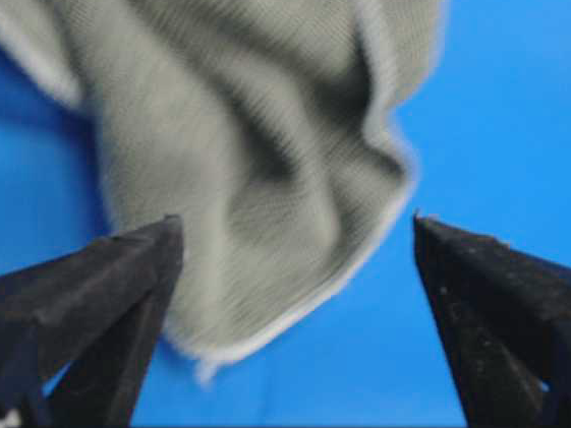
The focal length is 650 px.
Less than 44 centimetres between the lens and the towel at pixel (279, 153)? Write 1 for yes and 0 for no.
1
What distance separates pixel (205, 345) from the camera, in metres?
In this image, the depth of pixel (205, 345) is roughly 0.197 metres.
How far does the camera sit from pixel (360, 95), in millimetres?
From the viewpoint of this photo, pixel (360, 95) is 229 millimetres away.
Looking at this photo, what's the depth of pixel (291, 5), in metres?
The range from the camera to pixel (291, 5) is 0.217 metres.
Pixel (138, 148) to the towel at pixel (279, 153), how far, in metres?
The estimated distance from the towel at pixel (279, 153) to pixel (138, 148) is 0.046 metres.
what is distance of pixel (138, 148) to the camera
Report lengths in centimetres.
Along the camera's viewing axis, pixel (138, 148) is 19.3 centimetres out.
